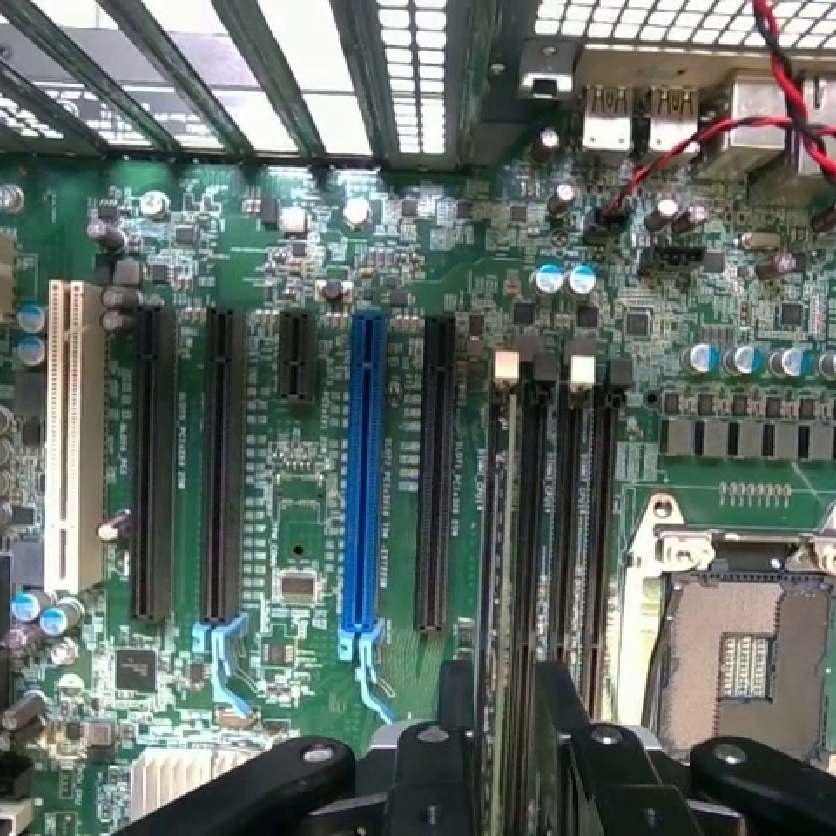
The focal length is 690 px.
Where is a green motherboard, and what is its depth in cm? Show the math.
Position in the image: (753, 451)
Endpoints: (487, 173), (493, 741)
Span in pixels = √((493 − 487)² + (741 − 173)²) = 568 px
True span ≈ 16.8 cm
Distance = focal length × true span ÷ span in pixels = 690 × 16.8 ÷ 568 = 20.4 cm
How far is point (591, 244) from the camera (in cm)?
20.1
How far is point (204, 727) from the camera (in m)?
0.20
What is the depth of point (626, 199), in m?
0.18
